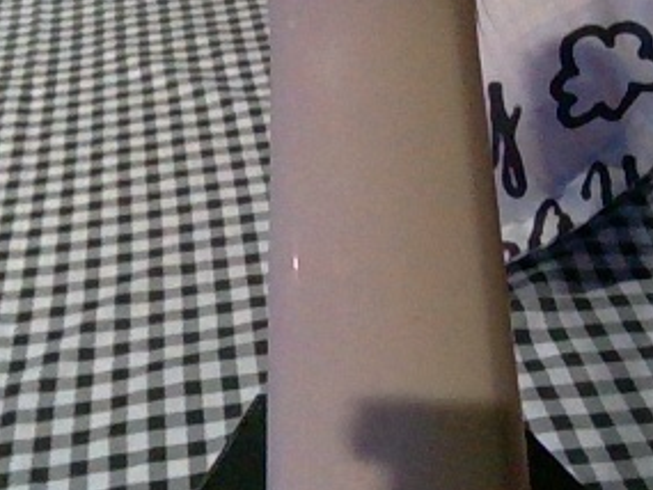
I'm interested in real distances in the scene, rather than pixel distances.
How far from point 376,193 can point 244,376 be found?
0.436 m

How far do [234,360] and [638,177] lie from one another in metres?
0.258

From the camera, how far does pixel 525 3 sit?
0.530m

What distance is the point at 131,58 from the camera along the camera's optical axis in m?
0.801

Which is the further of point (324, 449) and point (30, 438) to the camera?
point (30, 438)

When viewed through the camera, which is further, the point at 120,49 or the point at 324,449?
the point at 120,49

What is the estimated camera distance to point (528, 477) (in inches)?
3.29

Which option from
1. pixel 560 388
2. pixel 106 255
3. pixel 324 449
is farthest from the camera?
pixel 106 255

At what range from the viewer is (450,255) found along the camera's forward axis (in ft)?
0.279

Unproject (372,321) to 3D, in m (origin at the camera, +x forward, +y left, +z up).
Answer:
(0.082, -0.004, -0.007)

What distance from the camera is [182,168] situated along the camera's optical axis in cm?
66.9

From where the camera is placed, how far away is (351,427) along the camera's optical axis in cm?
7.9

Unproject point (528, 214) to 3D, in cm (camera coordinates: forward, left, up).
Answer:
(54.3, -11.9, 1.8)

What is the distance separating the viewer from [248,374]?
51.4 centimetres

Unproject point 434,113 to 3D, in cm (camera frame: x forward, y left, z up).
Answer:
(9.1, -1.1, 1.3)

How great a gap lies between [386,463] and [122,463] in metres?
0.422

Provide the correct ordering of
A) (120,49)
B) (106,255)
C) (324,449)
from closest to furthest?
(324,449) → (106,255) → (120,49)

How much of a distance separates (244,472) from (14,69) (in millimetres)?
784

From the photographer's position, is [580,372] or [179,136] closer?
[580,372]

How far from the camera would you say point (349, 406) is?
7.9cm

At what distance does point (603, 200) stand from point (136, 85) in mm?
409

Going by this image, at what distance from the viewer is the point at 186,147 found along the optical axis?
689mm
